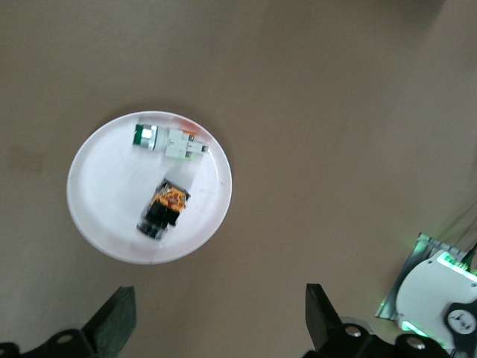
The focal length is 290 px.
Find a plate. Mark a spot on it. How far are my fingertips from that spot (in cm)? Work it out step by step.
Where the fingertips would meet: pixel (222, 291), depth ≈ 16.4 cm
Plate: pixel (115, 175), depth ≈ 33.3 cm
Ahead = object depth - fingertip depth = 33.3 - 16.4 = 16.9 cm
Right of the fingertips ≈ -13.5 cm
Down from the fingertips ≈ -7.0 cm
Distance = sqrt(ahead^2 + right^2 + down^2) = sqrt(16.9^2 + (-13.5)^2 + (-7.0)^2) = 22.7 cm
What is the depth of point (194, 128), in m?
0.341
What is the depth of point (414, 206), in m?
0.539
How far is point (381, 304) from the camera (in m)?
0.578
